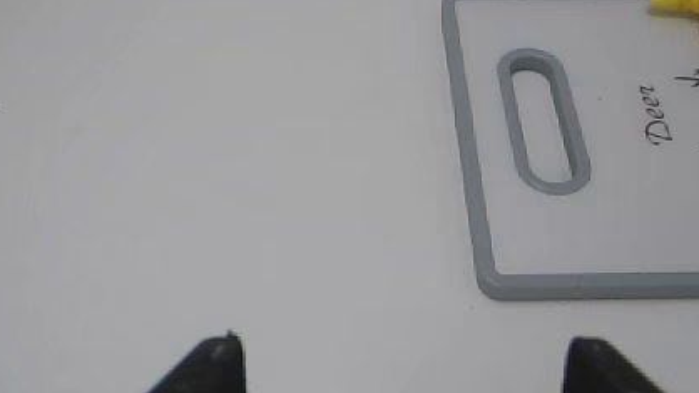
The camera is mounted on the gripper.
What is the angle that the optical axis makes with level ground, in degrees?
~52°
